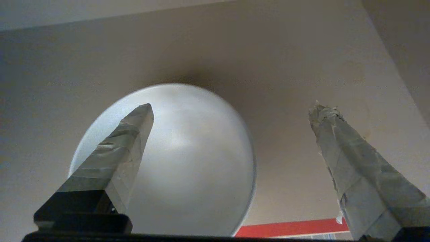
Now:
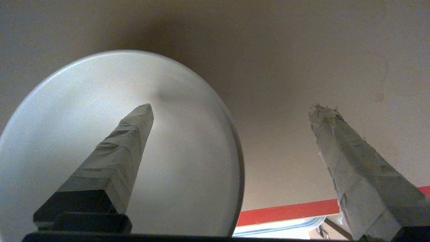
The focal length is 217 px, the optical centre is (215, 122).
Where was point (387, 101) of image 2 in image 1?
[373, 135]
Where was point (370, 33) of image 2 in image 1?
[353, 84]
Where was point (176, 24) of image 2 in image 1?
[204, 74]
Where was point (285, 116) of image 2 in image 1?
[290, 145]
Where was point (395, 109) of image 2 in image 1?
[380, 141]
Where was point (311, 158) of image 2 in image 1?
[313, 180]
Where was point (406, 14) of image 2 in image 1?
[379, 72]
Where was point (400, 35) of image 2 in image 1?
[377, 87]
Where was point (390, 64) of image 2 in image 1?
[372, 107]
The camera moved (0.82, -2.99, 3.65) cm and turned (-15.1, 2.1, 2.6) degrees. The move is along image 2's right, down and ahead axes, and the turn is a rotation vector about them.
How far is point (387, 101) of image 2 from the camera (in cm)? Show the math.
In image 1: (373, 135)
Lens distortion: small
With the camera's turn undone = (373, 135) rotated by (15.1, -2.1, -2.6) degrees = (364, 71)
Shift in y = 71 − 101 = -30 px
Pixels from centre = 71 − 122 = -51 px
Depth = (focal length × move down − pixels from centre × move ahead) ÷ shift = (217 × (-2.99) − (-51) × 3.65) ÷ (-30) = (-648.83 − (-186.15)) ÷ (-30) = -462.68 ÷ (-30) = 15.4 cm
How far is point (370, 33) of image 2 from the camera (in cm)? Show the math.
In image 1: (353, 84)
Lens distortion: small
With the camera's turn undone = (353, 84) rotated by (15.1, -2.1, -2.6) degrees = (350, 16)
Shift in x = 350 − 370 = -20 px
Pixels from centre = 350 − 215 = 135 px
Depth = (focal length × move right − pixels from centre × move ahead) ÷ shift = (217 × 0.82 − 135 × 3.65) ÷ (-20) = (177.94 − 492.75) ÷ (-20) = -314.81 ÷ (-20) = 15.7 cm
